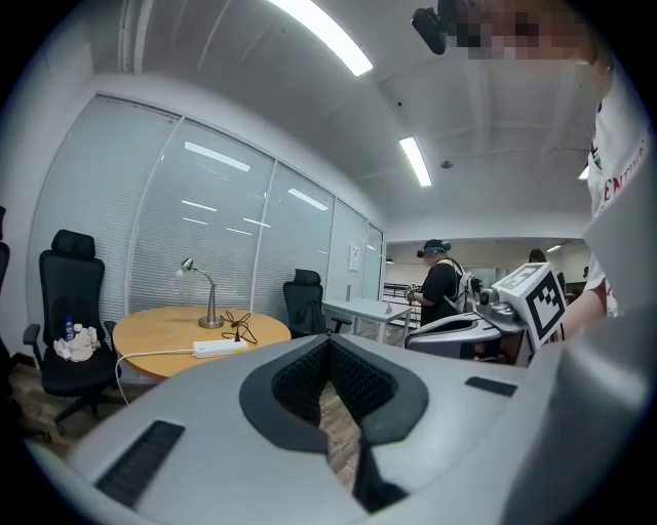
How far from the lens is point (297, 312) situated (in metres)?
1.488

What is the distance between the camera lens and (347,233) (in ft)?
8.751

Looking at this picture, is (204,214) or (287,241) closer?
(204,214)

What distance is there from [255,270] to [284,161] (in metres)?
1.344

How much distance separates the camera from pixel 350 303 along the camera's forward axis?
7.134ft

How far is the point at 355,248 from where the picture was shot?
2.879 metres

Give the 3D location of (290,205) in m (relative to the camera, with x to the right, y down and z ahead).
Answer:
(-0.457, -0.659, 1.777)

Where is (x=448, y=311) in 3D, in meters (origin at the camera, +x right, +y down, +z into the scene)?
(1.040, 0.444, 1.110)

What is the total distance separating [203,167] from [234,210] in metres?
0.503

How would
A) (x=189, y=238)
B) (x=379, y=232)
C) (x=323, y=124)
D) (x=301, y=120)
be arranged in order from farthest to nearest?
(x=379, y=232)
(x=323, y=124)
(x=301, y=120)
(x=189, y=238)

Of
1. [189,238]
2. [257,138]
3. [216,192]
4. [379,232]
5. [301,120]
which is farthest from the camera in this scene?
[379,232]

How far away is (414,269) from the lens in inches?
177.48

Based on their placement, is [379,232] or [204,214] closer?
[204,214]

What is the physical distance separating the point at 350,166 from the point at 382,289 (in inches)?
116.97

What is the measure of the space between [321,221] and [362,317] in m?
1.396

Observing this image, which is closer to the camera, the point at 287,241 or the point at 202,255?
the point at 202,255

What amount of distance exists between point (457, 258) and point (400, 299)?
2144 mm

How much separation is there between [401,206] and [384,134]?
213.2 centimetres

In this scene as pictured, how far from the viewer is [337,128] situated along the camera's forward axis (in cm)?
218.5

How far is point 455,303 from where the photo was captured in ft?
3.650

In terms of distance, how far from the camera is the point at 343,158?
2630 millimetres

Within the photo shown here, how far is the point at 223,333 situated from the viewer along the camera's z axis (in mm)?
670

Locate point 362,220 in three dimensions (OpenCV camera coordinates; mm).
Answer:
(723, -816, 3114)
